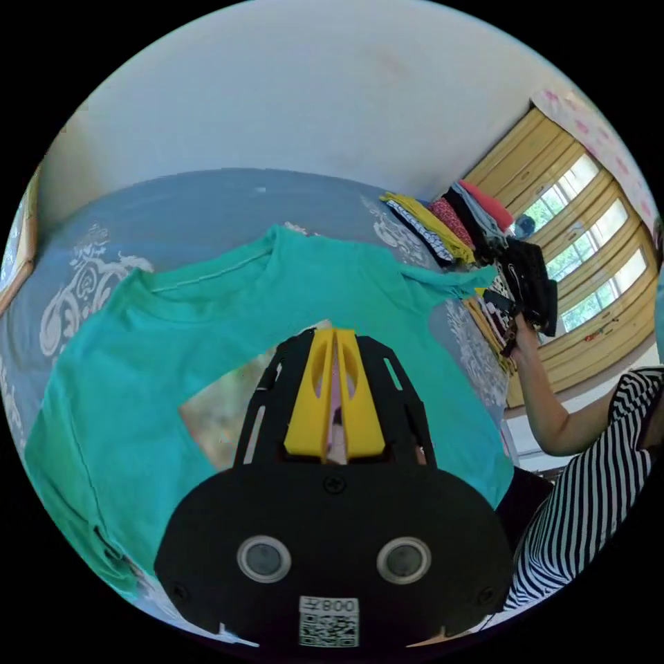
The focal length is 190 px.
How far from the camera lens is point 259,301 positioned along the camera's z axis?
267 millimetres

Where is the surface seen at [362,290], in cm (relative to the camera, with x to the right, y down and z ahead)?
(5.5, -9.4, 36.9)

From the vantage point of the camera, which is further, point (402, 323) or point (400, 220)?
point (400, 220)

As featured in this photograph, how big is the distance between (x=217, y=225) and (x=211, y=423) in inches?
13.19

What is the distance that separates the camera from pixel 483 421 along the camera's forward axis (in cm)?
37.7

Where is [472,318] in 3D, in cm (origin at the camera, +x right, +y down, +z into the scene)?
(50.8, -7.6, 61.1)

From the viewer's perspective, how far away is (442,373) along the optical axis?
0.380 meters

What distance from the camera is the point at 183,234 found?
0.251 metres

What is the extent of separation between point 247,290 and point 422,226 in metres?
0.724

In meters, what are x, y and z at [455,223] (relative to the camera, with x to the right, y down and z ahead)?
(0.706, -0.671, 0.887)

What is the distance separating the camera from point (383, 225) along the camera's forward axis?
0.592 m

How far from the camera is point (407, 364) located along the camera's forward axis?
342mm

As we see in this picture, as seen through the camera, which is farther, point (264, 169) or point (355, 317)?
point (264, 169)

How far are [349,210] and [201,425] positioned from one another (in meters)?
0.642

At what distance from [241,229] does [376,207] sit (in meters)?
0.571

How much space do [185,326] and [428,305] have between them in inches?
19.56

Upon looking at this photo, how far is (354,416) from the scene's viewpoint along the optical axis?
0.072 m

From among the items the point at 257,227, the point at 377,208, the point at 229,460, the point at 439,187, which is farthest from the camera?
the point at 439,187

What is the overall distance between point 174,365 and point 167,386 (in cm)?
2.7

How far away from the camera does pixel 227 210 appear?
0.313 m

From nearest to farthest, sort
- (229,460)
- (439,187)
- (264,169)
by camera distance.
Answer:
(229,460)
(264,169)
(439,187)

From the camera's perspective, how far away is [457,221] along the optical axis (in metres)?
0.880

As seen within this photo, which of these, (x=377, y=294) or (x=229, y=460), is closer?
(x=229, y=460)
